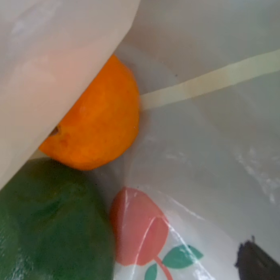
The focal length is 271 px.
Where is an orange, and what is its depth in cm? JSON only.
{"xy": [95, 114], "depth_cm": 13.0}
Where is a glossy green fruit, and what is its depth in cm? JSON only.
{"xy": [46, 245], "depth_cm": 13.7}
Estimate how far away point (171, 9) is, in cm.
14.4
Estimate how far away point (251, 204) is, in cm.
12.6
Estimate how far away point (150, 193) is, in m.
0.150
